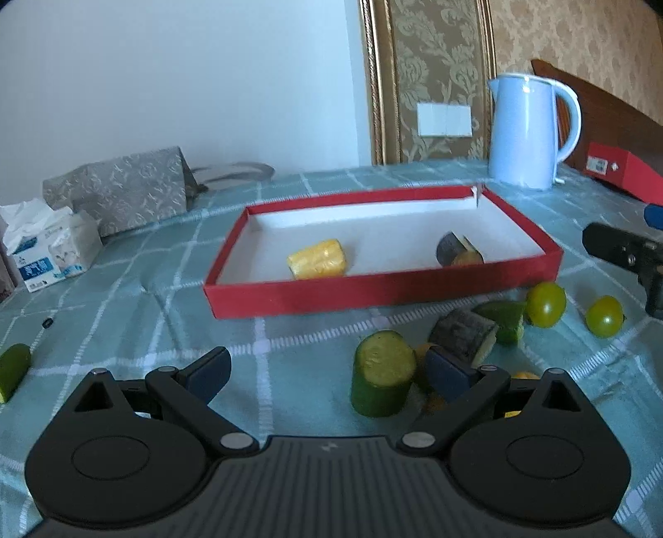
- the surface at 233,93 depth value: 65.2 cm.
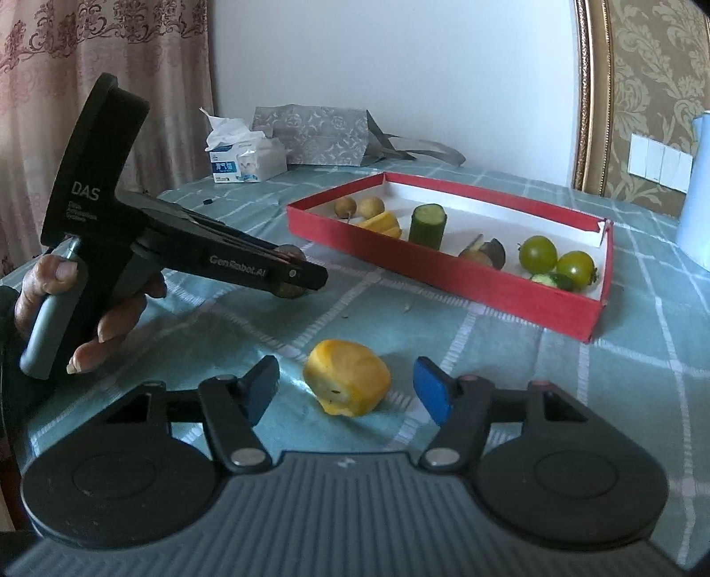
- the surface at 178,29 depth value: 84.8 cm.
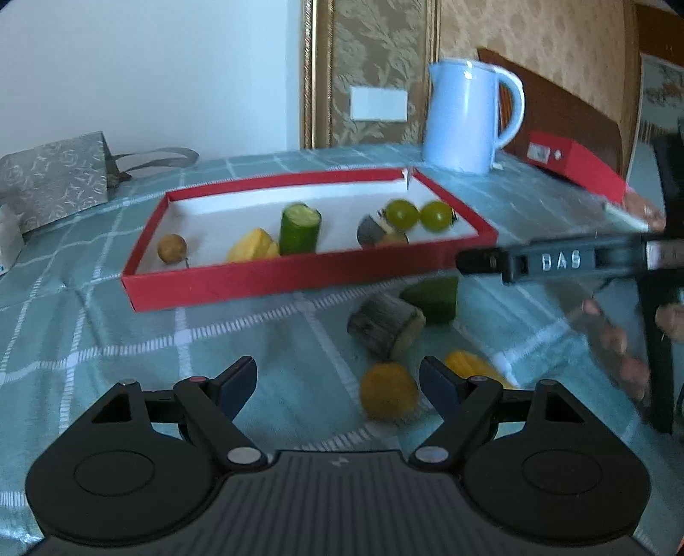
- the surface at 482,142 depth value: 54.3 cm.
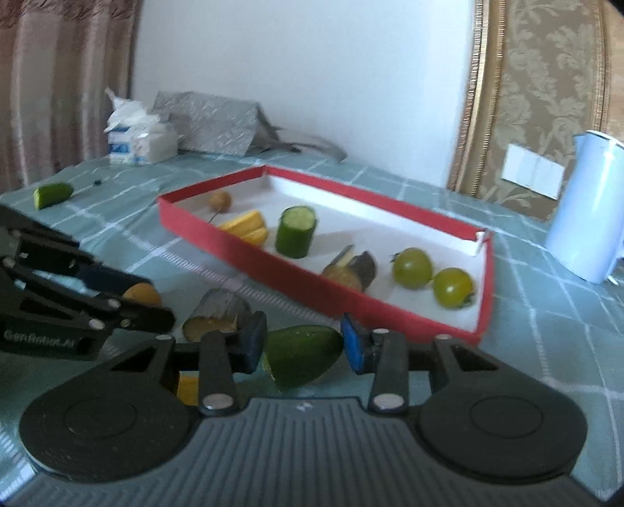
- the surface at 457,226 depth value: 30.3 cm.
